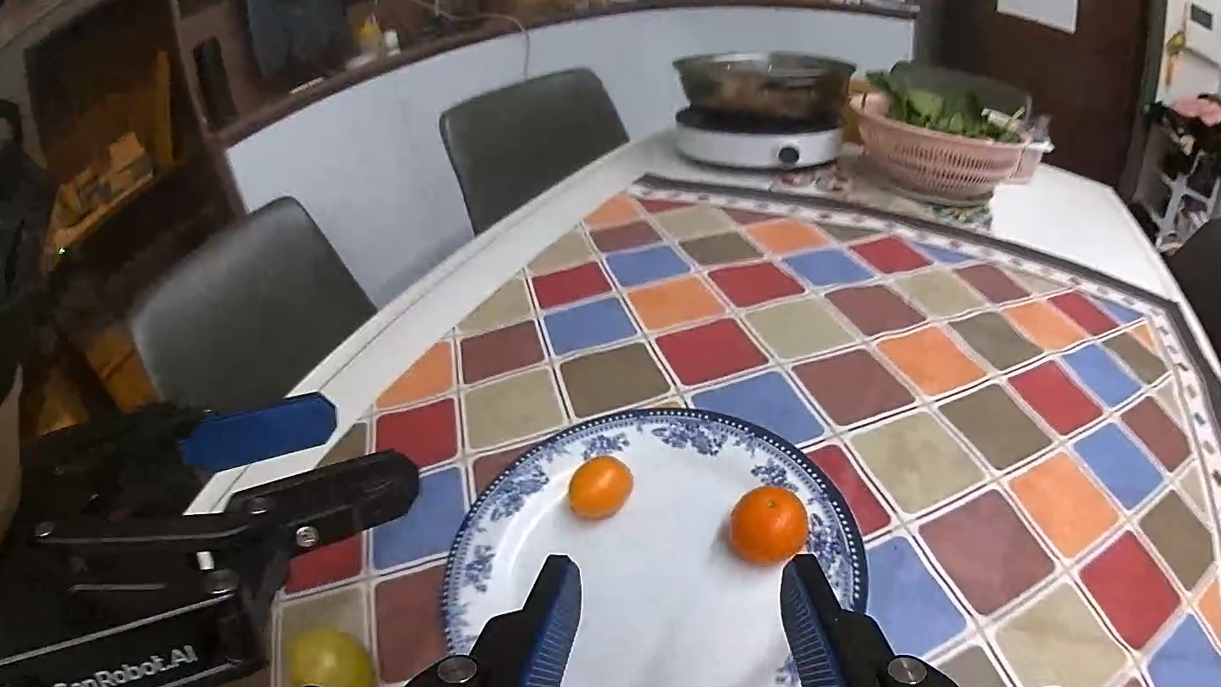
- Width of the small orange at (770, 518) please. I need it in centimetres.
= 3.8
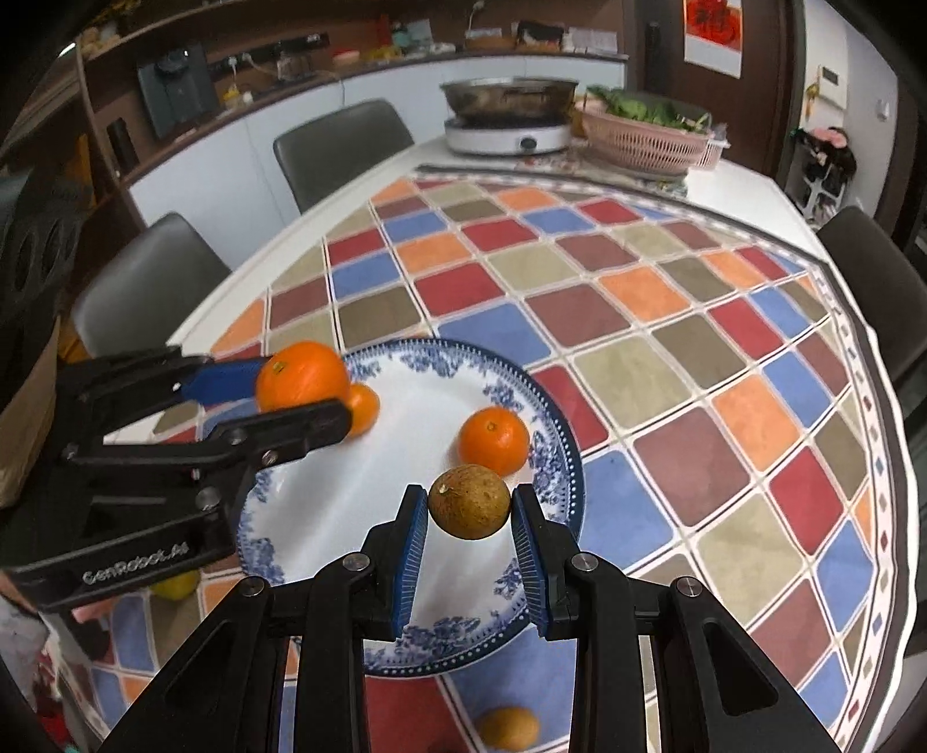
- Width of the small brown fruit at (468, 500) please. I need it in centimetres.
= 2.6
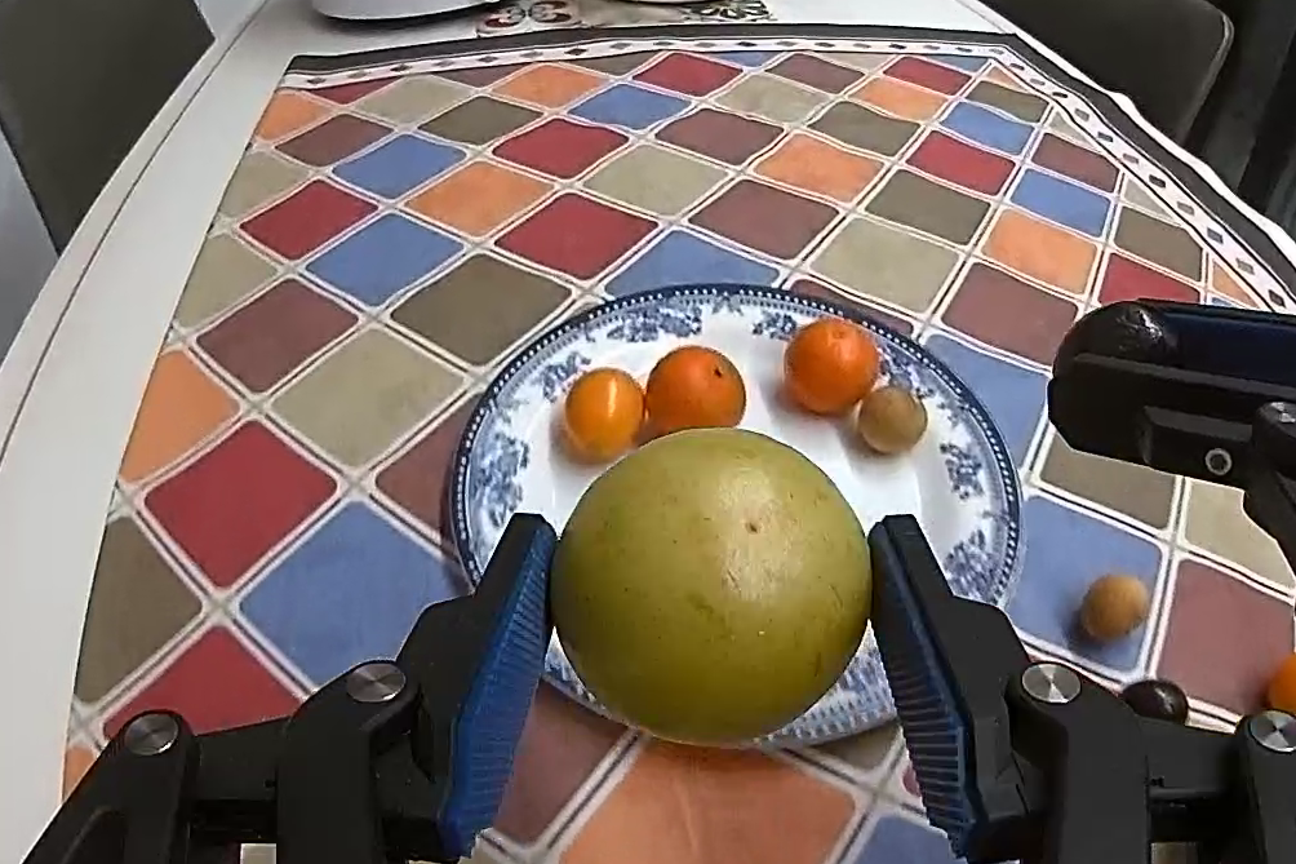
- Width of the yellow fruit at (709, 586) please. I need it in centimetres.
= 4.3
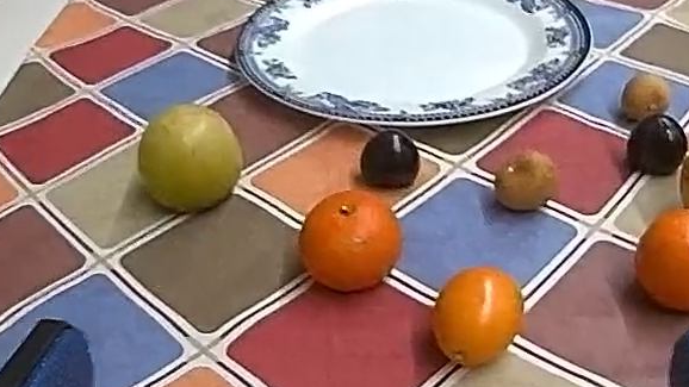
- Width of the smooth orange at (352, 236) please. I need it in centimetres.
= 3.9
